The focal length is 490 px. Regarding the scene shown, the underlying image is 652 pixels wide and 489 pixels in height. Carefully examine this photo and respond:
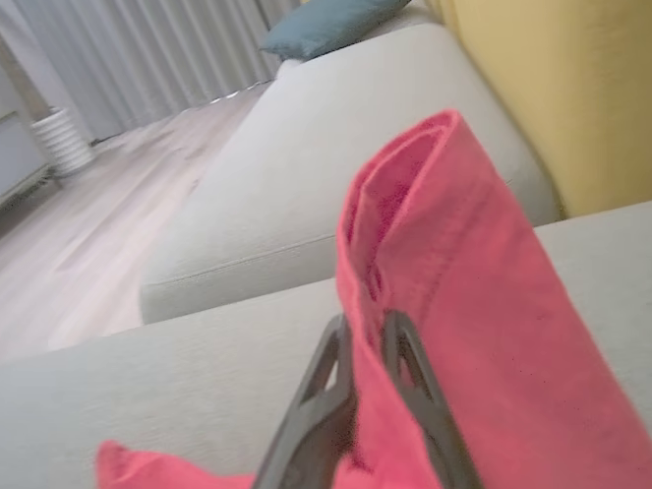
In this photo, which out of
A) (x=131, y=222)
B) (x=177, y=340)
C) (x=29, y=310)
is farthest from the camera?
(x=131, y=222)

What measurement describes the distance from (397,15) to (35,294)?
158.7 centimetres

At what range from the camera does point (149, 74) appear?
3819 millimetres

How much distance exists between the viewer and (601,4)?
389 millimetres

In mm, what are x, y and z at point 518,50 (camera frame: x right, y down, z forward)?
(242, -242, 611)

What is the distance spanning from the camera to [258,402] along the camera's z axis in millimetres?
304

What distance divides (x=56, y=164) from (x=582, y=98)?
3.402 meters

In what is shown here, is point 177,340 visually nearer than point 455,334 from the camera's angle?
No

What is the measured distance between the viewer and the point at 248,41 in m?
3.616

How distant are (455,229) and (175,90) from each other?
4070 millimetres

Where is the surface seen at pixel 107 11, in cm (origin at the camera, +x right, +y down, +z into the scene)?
(-151.6, -162.0, 363.0)

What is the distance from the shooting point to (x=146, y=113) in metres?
3.970

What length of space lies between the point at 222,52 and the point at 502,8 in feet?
10.900

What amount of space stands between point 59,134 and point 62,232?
1.264m

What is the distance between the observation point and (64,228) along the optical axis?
2.325 metres

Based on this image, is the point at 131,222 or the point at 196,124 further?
the point at 196,124

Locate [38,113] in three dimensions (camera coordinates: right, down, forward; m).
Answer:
(-1.822, -0.825, 3.287)

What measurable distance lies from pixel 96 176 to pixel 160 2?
54.66 inches

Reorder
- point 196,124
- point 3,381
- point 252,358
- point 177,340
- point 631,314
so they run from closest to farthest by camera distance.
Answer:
point 631,314 < point 252,358 < point 177,340 < point 3,381 < point 196,124

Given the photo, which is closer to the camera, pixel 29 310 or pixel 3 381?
pixel 3 381

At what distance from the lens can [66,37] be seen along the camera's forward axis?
3.750m

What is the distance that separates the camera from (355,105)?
2.877 feet

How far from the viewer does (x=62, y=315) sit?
4.979 feet
